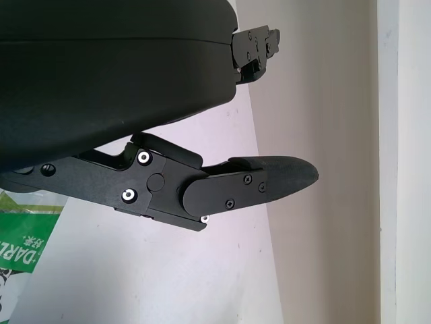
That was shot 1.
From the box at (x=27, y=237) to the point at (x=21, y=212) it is 1.2 cm.
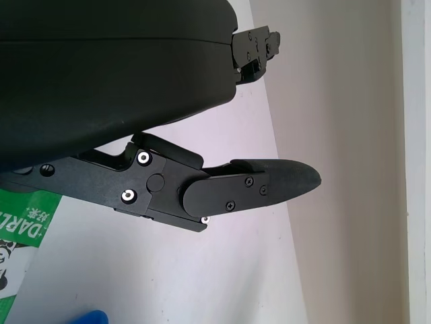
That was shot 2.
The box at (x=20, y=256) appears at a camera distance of 11.3 cm.
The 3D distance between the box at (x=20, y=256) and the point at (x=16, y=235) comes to 1.0 cm.
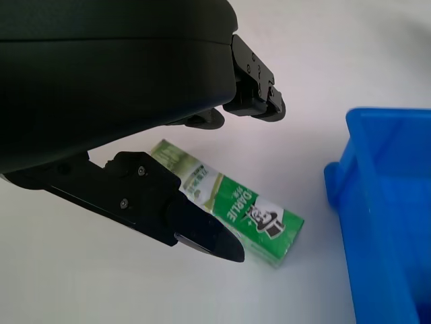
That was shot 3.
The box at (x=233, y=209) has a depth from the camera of 18.5 cm.
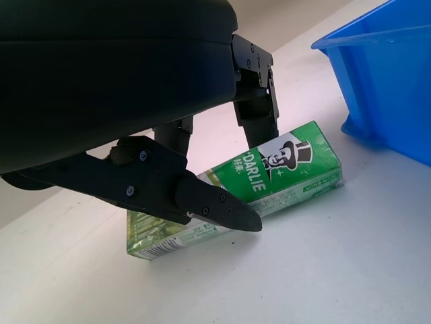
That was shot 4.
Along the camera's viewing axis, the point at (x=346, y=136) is 18.2 cm out.
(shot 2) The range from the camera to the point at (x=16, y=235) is 11.1 cm.
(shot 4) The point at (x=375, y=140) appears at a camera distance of 16.3 cm.
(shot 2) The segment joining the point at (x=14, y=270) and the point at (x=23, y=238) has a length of 1.3 cm.
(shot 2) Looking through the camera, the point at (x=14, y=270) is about 11.1 cm away.
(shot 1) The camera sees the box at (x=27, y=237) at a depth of 12.3 cm.
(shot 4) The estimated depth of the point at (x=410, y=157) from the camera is 14.6 cm.
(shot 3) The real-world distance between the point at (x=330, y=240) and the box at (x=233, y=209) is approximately 8.5 cm.
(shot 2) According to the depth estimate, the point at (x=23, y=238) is 11.3 cm from the camera.
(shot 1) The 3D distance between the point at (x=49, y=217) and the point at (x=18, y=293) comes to 3.5 cm.
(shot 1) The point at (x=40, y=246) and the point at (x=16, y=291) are 2.1 cm apart.
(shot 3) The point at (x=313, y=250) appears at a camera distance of 20.3 cm.
